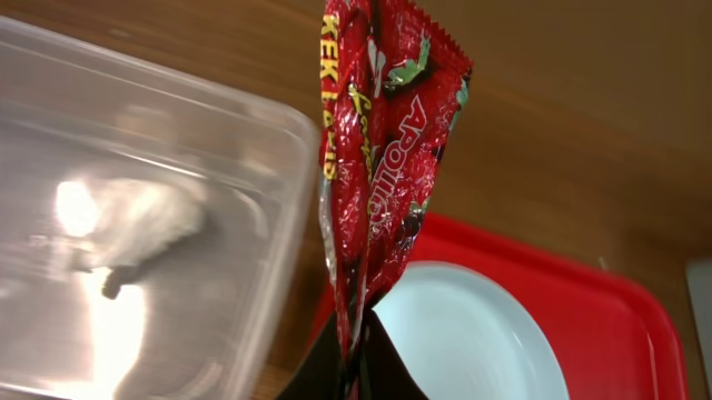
Relative to the plate at column 468, row 338, the wrapper at column 396, row 67 in camera depth is closer.
Looking at the plate at column 468, row 338, you'd find the gripper off to the left in this shot.
As seen in the photo, from the wrapper at column 396, row 67 the gripper is off to the left.
The vertical direction in the picture that takes the plate at column 468, row 338 to the wrapper at column 396, row 67 is up.
